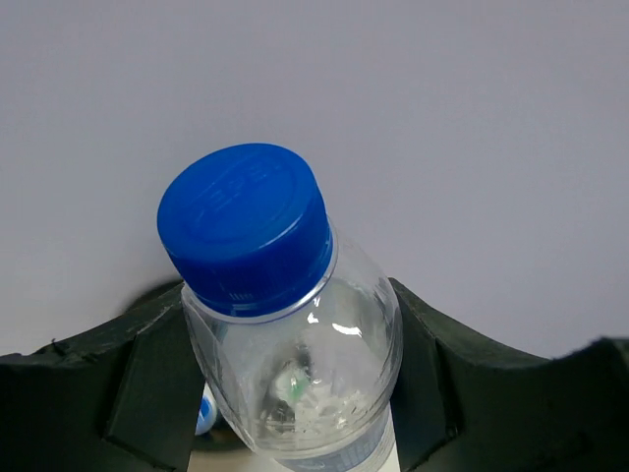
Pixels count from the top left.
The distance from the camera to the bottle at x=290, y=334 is 97 mm.
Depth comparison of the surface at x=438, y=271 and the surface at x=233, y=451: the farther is the surface at x=438, y=271.
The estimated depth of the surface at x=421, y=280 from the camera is 481 mm.
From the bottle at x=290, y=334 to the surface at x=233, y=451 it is 267 mm.
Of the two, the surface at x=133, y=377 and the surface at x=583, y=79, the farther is the surface at x=583, y=79.
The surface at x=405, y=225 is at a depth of 432 mm.
